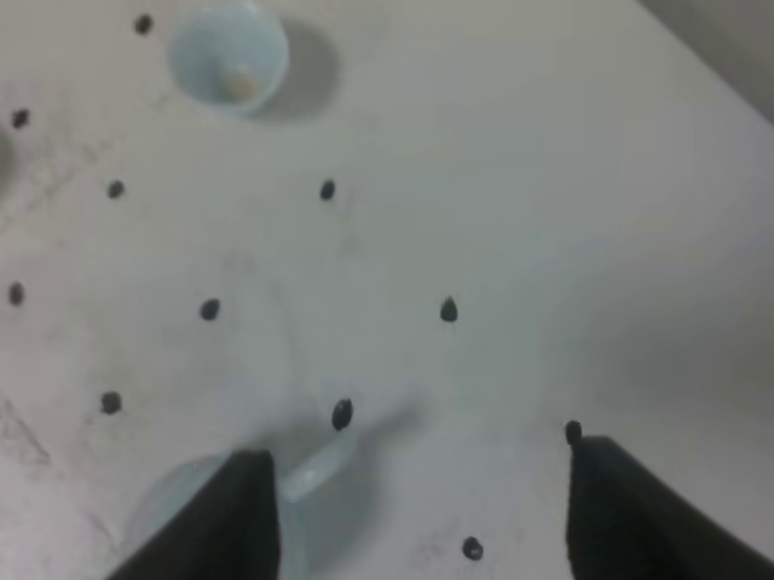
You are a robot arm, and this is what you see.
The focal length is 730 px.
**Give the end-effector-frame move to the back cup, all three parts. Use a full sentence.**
Expressed in the hand's own frame, the displacement to the back cup is 72 mm to the left, 42 mm up and 274 mm forward.

